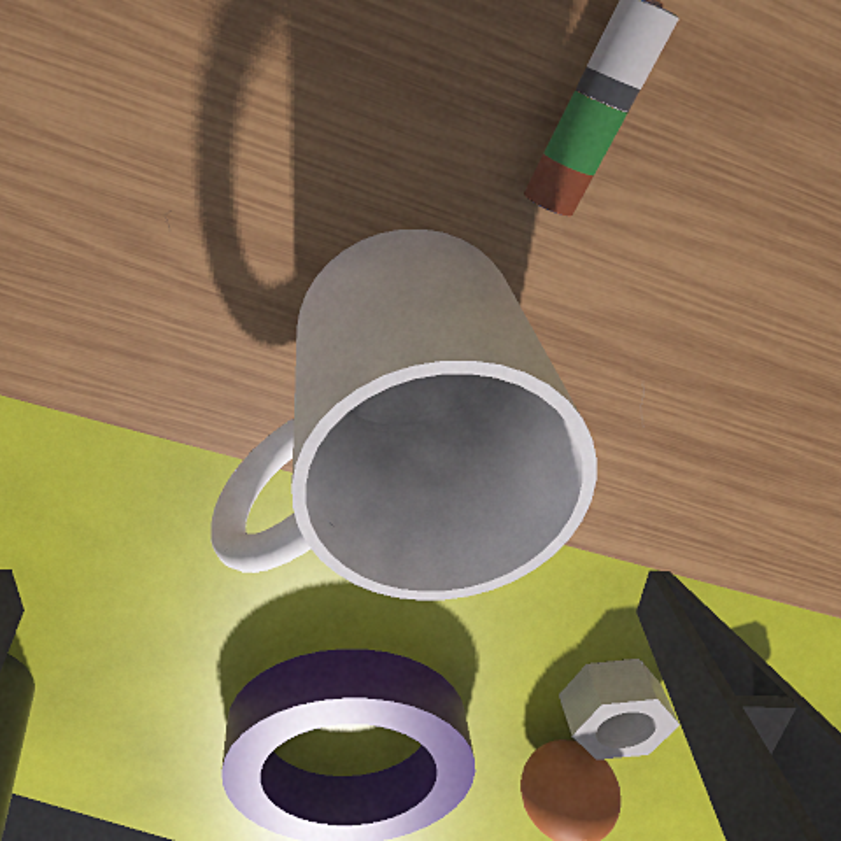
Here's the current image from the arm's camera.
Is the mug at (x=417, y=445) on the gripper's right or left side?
right
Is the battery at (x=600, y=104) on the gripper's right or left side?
right
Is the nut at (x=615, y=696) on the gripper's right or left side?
right
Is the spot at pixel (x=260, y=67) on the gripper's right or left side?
left
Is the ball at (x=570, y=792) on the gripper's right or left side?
right
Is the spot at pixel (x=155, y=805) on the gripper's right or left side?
left
